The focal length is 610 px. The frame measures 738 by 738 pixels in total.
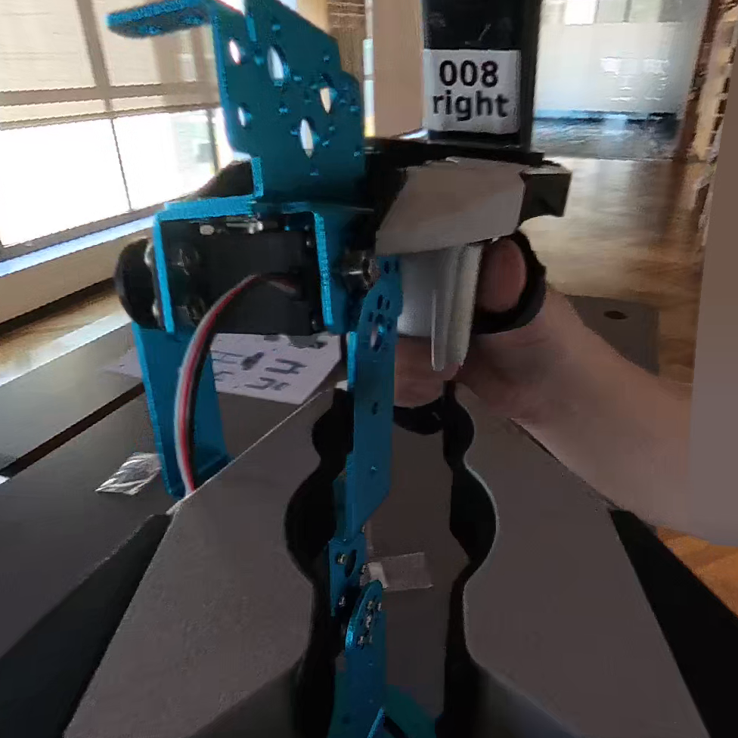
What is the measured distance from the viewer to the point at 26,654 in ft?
0.234

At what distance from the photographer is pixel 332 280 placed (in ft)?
0.399

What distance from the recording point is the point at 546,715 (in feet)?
0.197

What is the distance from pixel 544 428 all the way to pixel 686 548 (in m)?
1.938

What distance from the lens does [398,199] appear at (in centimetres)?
13.6

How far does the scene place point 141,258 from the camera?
0.140 meters

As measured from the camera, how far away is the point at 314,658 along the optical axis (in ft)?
0.228

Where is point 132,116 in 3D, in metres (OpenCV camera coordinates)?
(-1.777, -1.869, 5.064)

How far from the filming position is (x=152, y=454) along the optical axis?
2.033 feet

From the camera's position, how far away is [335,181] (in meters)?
0.145

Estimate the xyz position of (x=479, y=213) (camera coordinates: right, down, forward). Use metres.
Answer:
(0.028, -0.037, 0.156)

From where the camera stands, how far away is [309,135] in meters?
0.142

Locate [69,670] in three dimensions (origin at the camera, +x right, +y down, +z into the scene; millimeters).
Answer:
(-35, 36, 69)

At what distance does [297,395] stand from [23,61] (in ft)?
14.610
